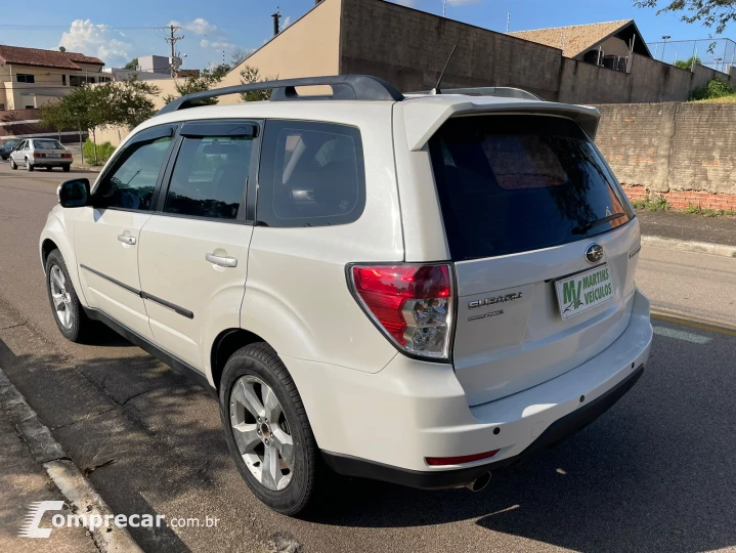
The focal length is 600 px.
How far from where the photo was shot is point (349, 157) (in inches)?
98.0

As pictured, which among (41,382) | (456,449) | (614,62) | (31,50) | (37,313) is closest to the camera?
(456,449)

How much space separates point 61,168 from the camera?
3297cm

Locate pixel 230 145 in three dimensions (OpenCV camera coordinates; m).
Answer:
(-0.72, -0.68, 3.12)

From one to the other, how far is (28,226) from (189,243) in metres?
9.71

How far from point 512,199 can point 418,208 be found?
0.52m

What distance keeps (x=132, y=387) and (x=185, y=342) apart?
1205mm

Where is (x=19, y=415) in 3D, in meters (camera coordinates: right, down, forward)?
(-2.19, 0.87, 3.75)

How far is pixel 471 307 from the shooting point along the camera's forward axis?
220 cm

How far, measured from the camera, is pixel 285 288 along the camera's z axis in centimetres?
251

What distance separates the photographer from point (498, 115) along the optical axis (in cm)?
255

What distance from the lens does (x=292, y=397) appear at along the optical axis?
2.52 meters

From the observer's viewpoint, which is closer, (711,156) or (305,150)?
(305,150)

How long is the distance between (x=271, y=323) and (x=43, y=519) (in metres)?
1.46

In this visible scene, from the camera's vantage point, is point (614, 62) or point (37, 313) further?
point (614, 62)

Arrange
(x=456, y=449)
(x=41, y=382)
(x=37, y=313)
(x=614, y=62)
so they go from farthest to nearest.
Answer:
(x=614, y=62), (x=37, y=313), (x=41, y=382), (x=456, y=449)

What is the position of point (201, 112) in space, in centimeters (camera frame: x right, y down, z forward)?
(-96, -94, 342)

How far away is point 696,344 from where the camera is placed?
505 centimetres

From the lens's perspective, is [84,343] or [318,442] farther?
[84,343]

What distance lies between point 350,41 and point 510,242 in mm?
20263

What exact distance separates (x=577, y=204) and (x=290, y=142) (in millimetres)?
1373

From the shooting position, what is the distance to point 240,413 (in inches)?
117

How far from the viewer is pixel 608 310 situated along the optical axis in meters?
2.92
